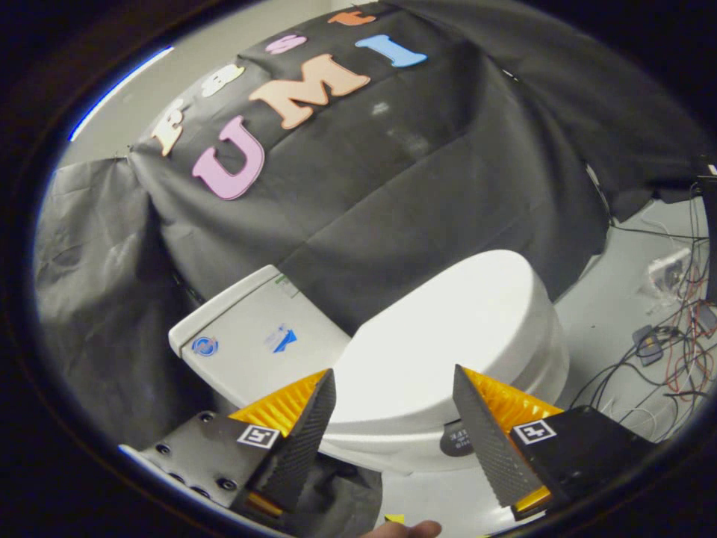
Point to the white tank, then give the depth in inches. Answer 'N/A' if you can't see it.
<253, 340>, 17.4 in
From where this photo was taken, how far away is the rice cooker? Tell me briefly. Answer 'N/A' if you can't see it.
N/A
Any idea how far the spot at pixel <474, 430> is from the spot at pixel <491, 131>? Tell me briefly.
It comes to 34.4 in.
